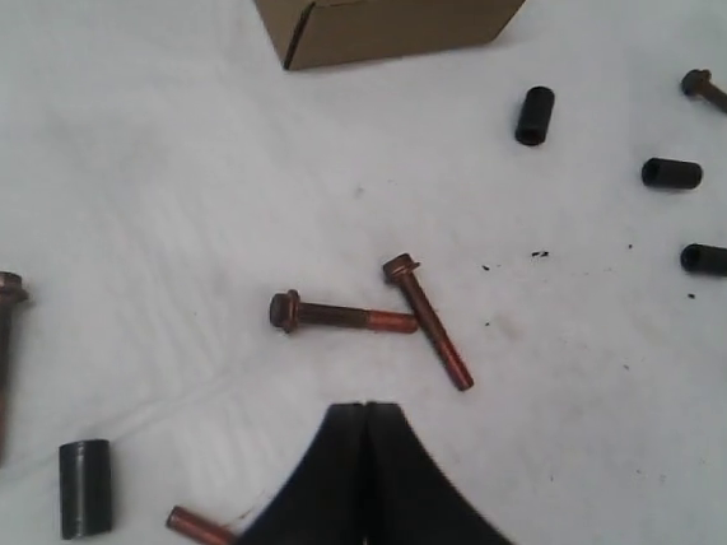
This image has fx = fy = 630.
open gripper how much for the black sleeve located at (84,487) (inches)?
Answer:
Approximately 0.8 inches.
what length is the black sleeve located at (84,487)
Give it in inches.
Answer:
Best guess, 1.3 inches.
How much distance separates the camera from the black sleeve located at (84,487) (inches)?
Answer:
It's roughly 9.0 inches from the lens.
